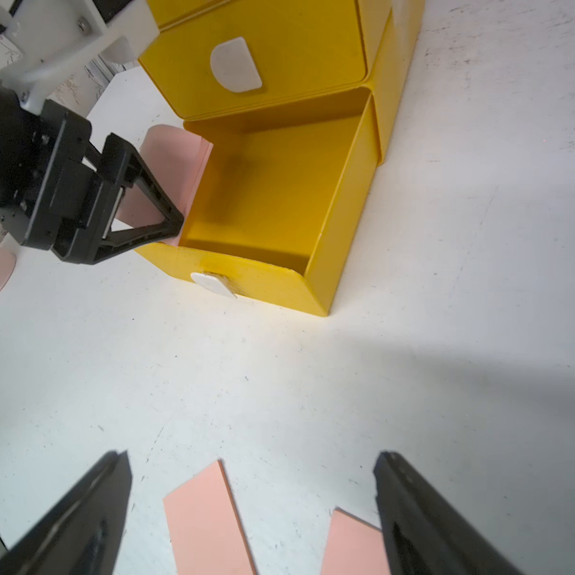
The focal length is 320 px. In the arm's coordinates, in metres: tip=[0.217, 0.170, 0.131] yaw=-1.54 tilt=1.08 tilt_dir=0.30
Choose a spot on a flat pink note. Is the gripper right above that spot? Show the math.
Flat pink note: at (204, 518)
Where the gripper would land: (341, 486)
Gap right in the picture ~ -0.094 m
Gap up in the picture ~ -0.016 m
Picture right, in the arm's axes = (cos(yaw), sin(yaw)) = (cos(-1.54), sin(-1.54)) = (0.031, -1.000)
Picture up, in the arm's axes = (-sin(yaw), cos(yaw)) = (1.000, 0.031)
Move = gap right * picture right + gap up * picture up = -0.094 * (0.031, -1.000) + (-0.016) * (1.000, 0.031) = (-0.019, 0.094) m
Target = tip + move = (0.217, 0.170) + (-0.019, 0.094) = (0.198, 0.264) m
Length of the move = sqrt((-0.019)**2 + 0.094**2) = 0.096 m
Lined up (within 0.02 m)? 0.096 >= 0.02, so no
